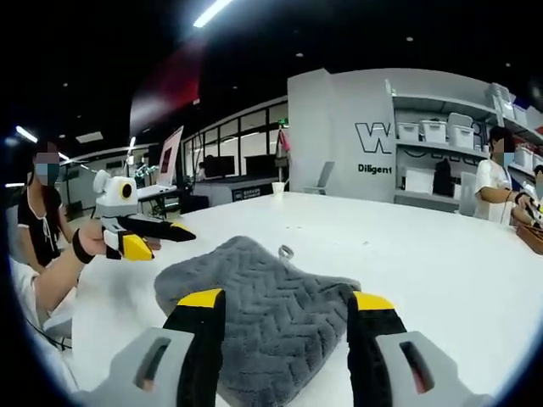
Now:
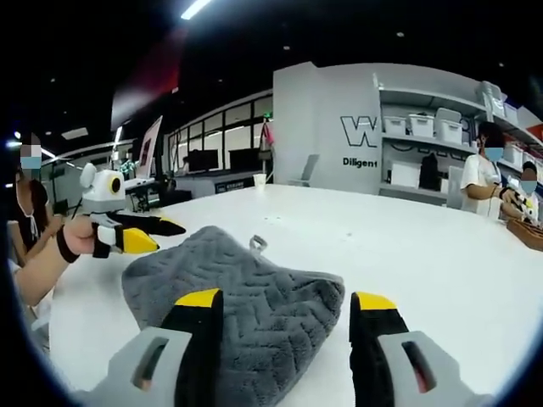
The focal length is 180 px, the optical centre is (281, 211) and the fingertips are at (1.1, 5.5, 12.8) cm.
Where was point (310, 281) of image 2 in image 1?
[333, 284]
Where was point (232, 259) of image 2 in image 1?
[264, 266]
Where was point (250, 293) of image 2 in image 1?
[283, 295]
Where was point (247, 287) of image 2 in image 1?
[279, 290]
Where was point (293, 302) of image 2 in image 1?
[319, 302]
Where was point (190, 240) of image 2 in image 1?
[222, 248]
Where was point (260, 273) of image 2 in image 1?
[290, 278]
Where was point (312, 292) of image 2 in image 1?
[334, 294]
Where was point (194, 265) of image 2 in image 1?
[232, 272]
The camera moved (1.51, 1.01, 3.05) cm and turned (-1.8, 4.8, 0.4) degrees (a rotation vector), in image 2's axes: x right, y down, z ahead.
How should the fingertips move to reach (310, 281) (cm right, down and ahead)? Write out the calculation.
In image 1: (333, 284)
Lens distortion: small
Corrected for the turn = (333, 284) rotated by (1.8, -4.8, -0.4) degrees = (317, 276)
Parallax in x = 317 - 310 = 7 px, too small to triangulate
Depth ≈ 14.8 cm
Right of the camera ≈ 2.6 cm
Down from the camera ≈ 6.1 cm
From the fingertips = (right, down, depth) - fingertips = (2.6, 6.1, 14.8) - (1.1, 5.5, 12.8) = (1.5, 0.6, 2.0) cm
Would closing now pinch that exact spot? no
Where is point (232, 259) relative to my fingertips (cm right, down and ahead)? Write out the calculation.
In image 1: (264, 266)
Lens distortion: too large to triangulate
Depth ≈ 18.9 cm
Right of the camera ≈ -5.5 cm
Down from the camera ≈ 5.2 cm
From the fingertips = (right, down, depth) - fingertips = (-5.5, 5.2, 18.9) - (1.1, 5.5, 12.8) = (-6.6, -0.3, 6.1) cm
Would closing now pinch that exact spot? no
